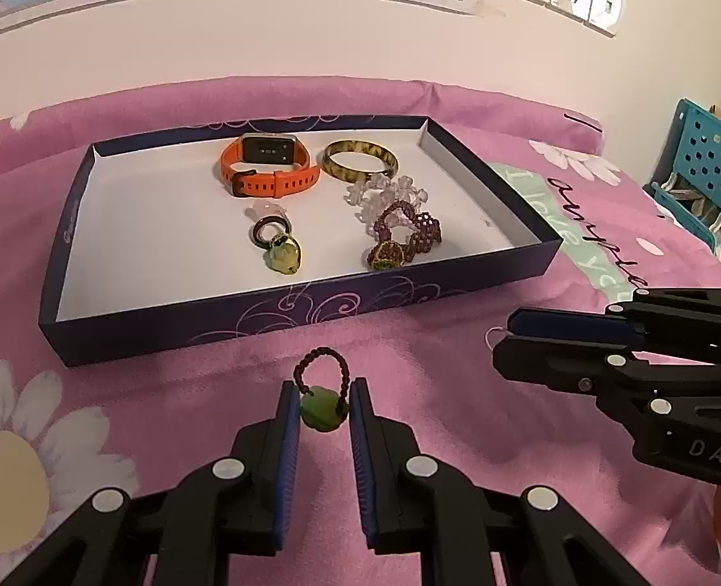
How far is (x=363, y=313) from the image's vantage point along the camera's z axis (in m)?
0.204

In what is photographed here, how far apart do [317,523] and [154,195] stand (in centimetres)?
22.9

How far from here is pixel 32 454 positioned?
0.376ft

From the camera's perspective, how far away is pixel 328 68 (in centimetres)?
36.1

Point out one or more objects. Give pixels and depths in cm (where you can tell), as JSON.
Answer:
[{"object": "green-stone ring", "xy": [321, 390]}, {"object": "pink bedspread", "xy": [189, 390], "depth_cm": 15.7}]

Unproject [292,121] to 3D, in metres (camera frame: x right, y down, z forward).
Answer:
(-0.053, -0.139, 0.298)

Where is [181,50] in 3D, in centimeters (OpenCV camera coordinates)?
(-16.1, -22.8, 29.2)

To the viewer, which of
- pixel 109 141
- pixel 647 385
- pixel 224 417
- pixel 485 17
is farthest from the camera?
pixel 485 17

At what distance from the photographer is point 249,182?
249mm

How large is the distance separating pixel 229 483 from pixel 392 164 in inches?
11.30

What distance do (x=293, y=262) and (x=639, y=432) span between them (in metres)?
0.179

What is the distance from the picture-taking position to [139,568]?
0.057m

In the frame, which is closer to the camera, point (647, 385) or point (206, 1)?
point (647, 385)

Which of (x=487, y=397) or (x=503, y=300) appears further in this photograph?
(x=503, y=300)

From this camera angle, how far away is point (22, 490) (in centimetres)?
10.2

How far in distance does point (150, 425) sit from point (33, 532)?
0.241ft

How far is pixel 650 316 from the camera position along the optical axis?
5.34 inches

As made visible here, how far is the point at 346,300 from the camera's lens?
0.190 meters
